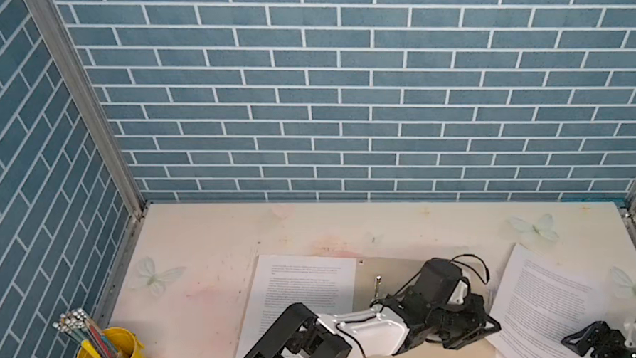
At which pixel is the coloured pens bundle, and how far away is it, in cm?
(78, 322), 82.8 cm
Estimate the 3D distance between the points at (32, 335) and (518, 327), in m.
0.874
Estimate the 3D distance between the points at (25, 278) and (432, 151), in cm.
81.4
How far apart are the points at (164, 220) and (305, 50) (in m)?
0.526
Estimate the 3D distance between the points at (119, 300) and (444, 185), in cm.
75.8
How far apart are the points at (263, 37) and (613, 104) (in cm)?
71.6
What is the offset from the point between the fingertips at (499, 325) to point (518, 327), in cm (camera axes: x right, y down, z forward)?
5.3, 1.3, 6.0
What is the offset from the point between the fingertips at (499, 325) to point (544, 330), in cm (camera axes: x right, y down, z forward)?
10.5, 1.9, 6.1
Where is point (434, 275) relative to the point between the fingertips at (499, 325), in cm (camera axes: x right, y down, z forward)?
-14.0, -10.0, -15.8
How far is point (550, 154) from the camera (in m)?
1.178
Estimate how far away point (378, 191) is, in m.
1.266
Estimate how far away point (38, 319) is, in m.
0.904
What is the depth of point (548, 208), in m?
1.228
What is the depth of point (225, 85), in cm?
104.4
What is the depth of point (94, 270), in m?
1.106
